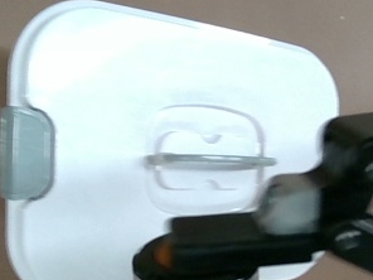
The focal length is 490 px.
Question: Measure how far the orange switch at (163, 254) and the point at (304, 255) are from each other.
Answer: about 41 mm

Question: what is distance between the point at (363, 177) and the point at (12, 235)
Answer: about 286 mm

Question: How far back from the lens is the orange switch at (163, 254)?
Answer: about 137 mm

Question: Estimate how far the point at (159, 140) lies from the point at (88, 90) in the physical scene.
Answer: about 70 mm

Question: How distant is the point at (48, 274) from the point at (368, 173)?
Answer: about 286 mm

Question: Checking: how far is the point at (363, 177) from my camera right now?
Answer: about 136 mm

